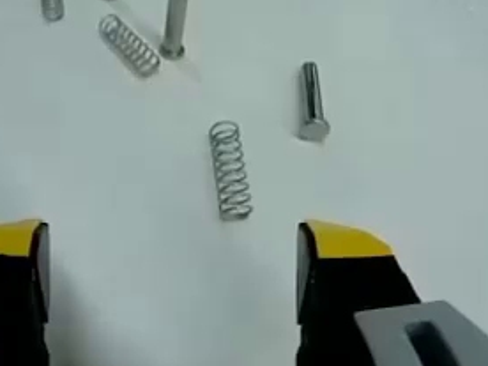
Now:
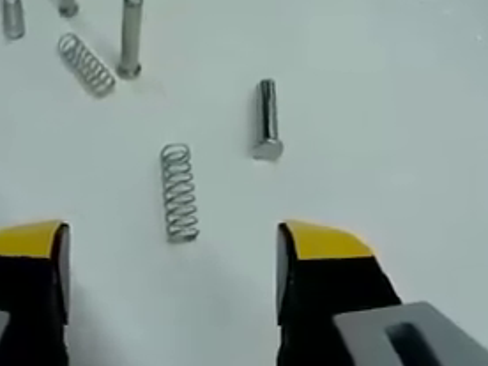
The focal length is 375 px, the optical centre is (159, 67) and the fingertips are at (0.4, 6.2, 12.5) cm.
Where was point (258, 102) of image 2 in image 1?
[302, 84]
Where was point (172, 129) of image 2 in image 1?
[219, 109]
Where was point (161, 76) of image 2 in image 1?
[204, 58]
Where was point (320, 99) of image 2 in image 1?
[360, 84]
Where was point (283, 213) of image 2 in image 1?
[314, 207]
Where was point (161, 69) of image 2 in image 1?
[204, 51]
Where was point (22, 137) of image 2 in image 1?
[64, 116]
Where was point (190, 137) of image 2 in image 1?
[238, 116]
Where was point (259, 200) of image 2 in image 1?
[305, 184]
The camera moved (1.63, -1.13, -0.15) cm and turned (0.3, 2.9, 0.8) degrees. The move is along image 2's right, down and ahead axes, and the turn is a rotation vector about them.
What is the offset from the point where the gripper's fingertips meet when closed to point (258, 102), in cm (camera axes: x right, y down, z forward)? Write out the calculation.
Same point in image 1: (302, 84)
Lens distortion: too large to triangulate
Depth by eye: about 23.6 cm
Right of the camera: about 6.4 cm
Down from the camera: about 2.3 cm
From the fingertips = (right, down, depth) - fingertips = (6.4, 2.3, 23.6) - (0.4, 6.2, 12.5) = (6.0, -3.9, 11.1) cm
Between the fingers? no
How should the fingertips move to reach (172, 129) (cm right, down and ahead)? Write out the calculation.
Same point in image 1: (219, 109)
Lens distortion: small
With the camera's turn undone = (219, 109) rotated by (-0.3, -2.9, -0.8) degrees = (200, 110)
Disparity in x = 200 - 172 = 28 px
Pixels from centre = 200 - 159 = 41 px
Depth = (focal length * move right - pixels from centre * move ahead) / disparity = (375 * 1.63 - 41 * (-0.15)) / 28 = (611.25 - (-6.15)) / 28 = 617.4 / 28 = 22.1 cm
Right of the camera = (x - centre x) * depth / focal length = (172 - 159) * 22.1 / 375 = 0.8 cm
Down from the camera = (y - centre y) * depth / focal length = (129 - 67) * 22.1 / 375 = 3.7 cm
From the fingertips = (right, down, depth) - fingertips = (0.8, 3.7, 22.1) - (0.4, 6.2, 12.5) = (0.4, -2.5, 9.6) cm
Between the fingers? no
